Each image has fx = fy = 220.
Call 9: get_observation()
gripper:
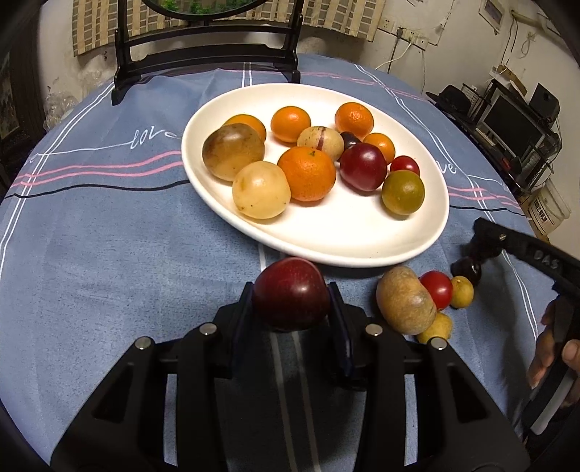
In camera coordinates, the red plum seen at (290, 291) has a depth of 9.4 cm.
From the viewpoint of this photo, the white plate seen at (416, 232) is 15.8 cm away.
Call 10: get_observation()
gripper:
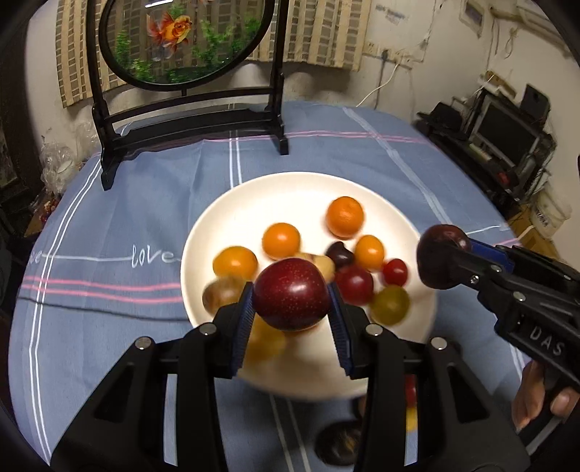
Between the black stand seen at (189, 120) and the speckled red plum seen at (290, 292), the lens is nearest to the speckled red plum.
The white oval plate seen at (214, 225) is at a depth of 22.8 cm.
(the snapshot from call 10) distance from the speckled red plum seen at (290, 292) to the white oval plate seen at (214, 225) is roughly 15.9 cm
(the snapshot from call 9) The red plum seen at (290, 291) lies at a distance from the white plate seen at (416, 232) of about 12.2 cm.
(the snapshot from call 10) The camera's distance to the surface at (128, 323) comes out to 16.2 cm.
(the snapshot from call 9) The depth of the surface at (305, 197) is 15.7 cm.
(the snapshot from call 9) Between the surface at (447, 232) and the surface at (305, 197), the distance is 15.6 cm.
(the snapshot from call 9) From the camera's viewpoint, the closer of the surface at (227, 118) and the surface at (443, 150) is the surface at (227, 118).
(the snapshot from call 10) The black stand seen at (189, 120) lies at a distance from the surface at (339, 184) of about 29.6 cm.
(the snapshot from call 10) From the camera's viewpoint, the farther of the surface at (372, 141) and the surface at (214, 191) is the surface at (372, 141).
